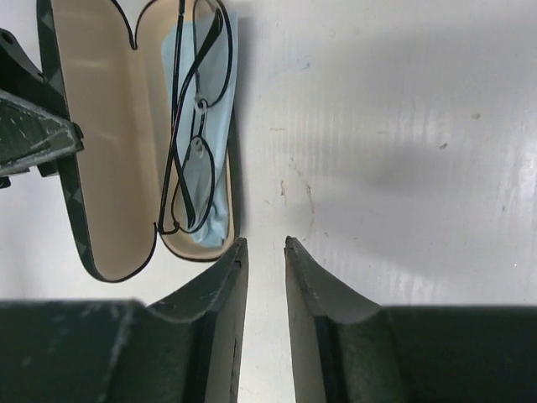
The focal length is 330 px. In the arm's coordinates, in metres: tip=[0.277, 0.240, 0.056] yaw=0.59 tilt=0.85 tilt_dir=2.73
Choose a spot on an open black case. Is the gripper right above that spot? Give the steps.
Open black case: at (110, 126)
Spot straight below the gripper: (308, 223)
Gap right in the picture ≈ -0.095 m
Gap up in the picture ≈ 0.055 m
Picture right, in the arm's axes = (cos(yaw), sin(yaw)) = (cos(0.59), sin(0.59)) = (0.831, 0.556)
Picture up, in the arm's axes = (-sin(yaw), cos(yaw)) = (-0.556, 0.831)
Move = gap right × picture right + gap up × picture up = -0.095 × (0.831, 0.556) + 0.055 × (-0.556, 0.831) = (-0.110, -0.007) m
Target = tip + move = (0.277, 0.240) + (-0.110, -0.007) = (0.167, 0.233) m
Distance to move = √((-0.110)² + (-0.007)²) = 0.110 m
Lined up (within 0.02 m)? 0.110 ≥ 0.02, so no
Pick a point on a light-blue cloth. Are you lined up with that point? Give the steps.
Light-blue cloth: at (221, 128)
Spot straight below the gripper: (308, 223)
Gap right in the picture ≈ -0.050 m
Gap up in the picture ≈ 0.054 m
Picture right, in the arm's axes = (cos(yaw), sin(yaw)) = (cos(0.59), sin(0.59)) = (0.831, 0.556)
Picture up, in the arm's axes = (-sin(yaw), cos(yaw)) = (-0.556, 0.831)
Move = gap right × picture right + gap up × picture up = -0.050 × (0.831, 0.556) + 0.054 × (-0.556, 0.831) = (-0.072, 0.017) m
Target = tip + move = (0.277, 0.240) + (-0.072, 0.017) = (0.205, 0.257) m
Distance to move = √((-0.072)² + 0.017²) = 0.074 m
Lined up (within 0.02 m)? 0.074 ≥ 0.02, so no
